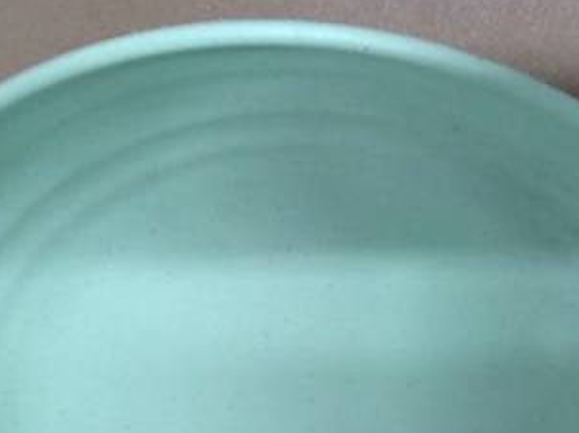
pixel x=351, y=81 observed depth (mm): 116
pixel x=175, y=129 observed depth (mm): 131
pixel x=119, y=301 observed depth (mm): 148
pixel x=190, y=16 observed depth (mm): 138
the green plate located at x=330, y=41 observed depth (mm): 106
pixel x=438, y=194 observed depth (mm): 126
